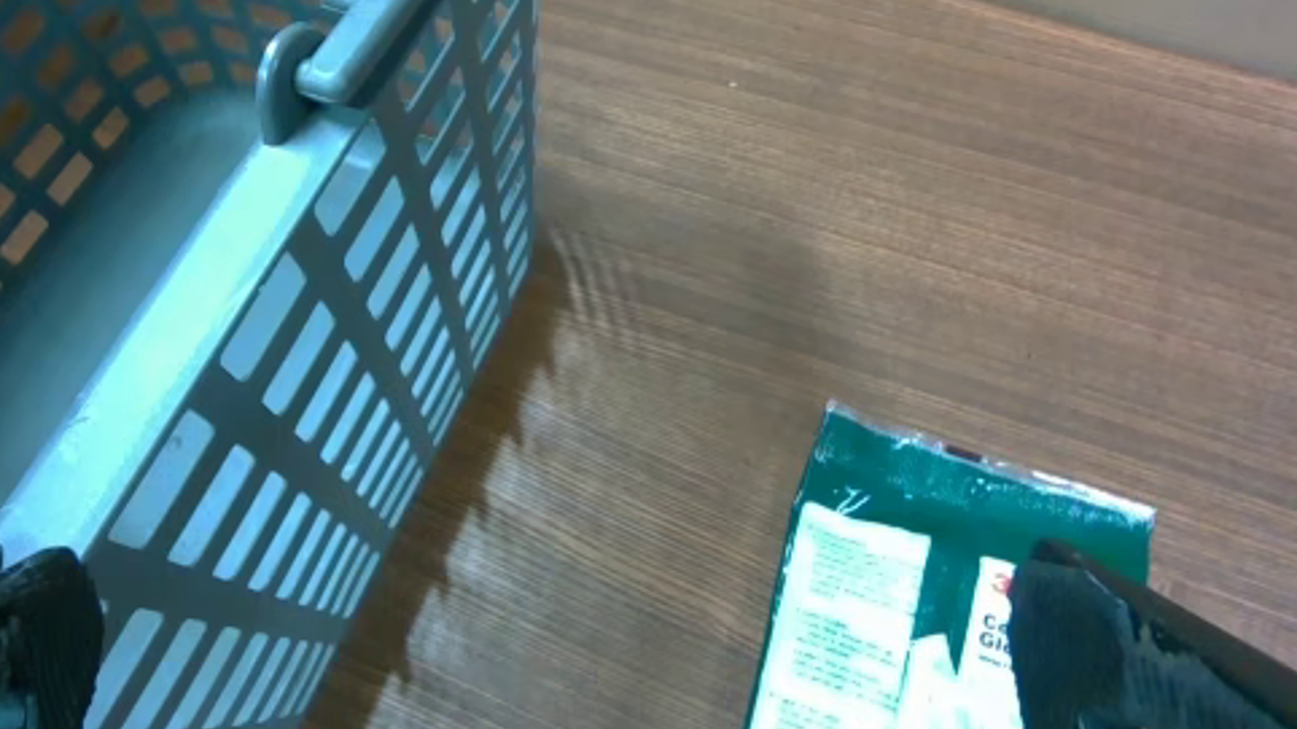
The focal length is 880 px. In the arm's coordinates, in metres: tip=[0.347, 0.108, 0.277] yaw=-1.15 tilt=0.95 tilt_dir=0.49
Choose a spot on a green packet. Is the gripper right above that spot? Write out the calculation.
Green packet: pixel (886, 679)
Where the gripper would land: (622, 712)
Error right in the image ≈ 0.102 m
Error up in the image ≈ 0.012 m
Image right, in the arm's axes = (cos(yaw), sin(yaw)) = (cos(-1.15), sin(-1.15)) = (0.408, -0.913)
Image up, in the arm's axes = (-sin(yaw), cos(yaw)) = (0.913, 0.408)
Move = error right × image right + error up × image up = 0.102 × (0.408, -0.913) + 0.012 × (0.913, 0.408) = (0.053, -0.088) m
Target = tip + move = (0.347, 0.108) + (0.053, -0.088) = (0.400, 0.020) m
Distance to move = √(0.053² + (-0.088)²) = 0.103 m
Lined up (within 0.02 m)? 0.103 ≥ 0.02, so no
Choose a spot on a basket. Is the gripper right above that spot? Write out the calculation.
Basket: pixel (114, 71)
Where the gripper would land: (622, 712)
Error right in the image ≈ -0.248 m
Error up in the image ≈ 0.290 m
Image right, in the arm's axes = (cos(yaw), sin(yaw)) = (cos(-1.15), sin(-1.15)) = (0.408, -0.913)
Image up, in the arm's axes = (-sin(yaw), cos(yaw)) = (0.913, 0.408)
Move = error right × image right + error up × image up = -0.248 × (0.408, -0.913) + 0.290 × (0.913, 0.408) = (0.164, 0.345) m
Target = tip + move = (0.347, 0.108) + (0.164, 0.345) = (0.511, 0.453) m
Distance to move = √(0.164² + 0.345²) = 0.382 m
Lined up (within 0.02 m)? 0.382 ≥ 0.02, so no
